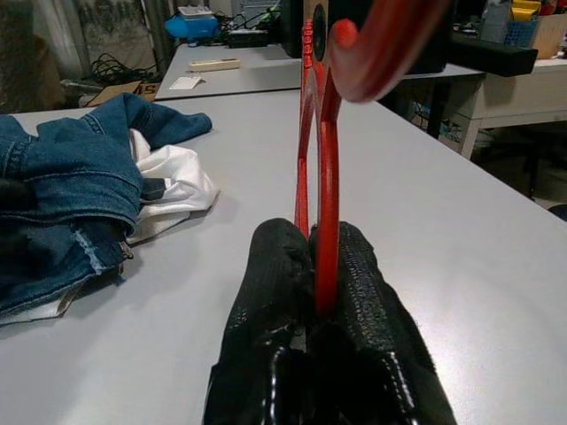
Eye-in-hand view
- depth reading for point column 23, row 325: 9 in.
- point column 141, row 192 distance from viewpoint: 12 in.
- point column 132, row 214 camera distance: 10 in.
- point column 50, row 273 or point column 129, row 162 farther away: Point column 129, row 162.
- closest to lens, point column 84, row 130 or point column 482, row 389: Point column 482, row 389.
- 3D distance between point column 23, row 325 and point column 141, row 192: 5 in.
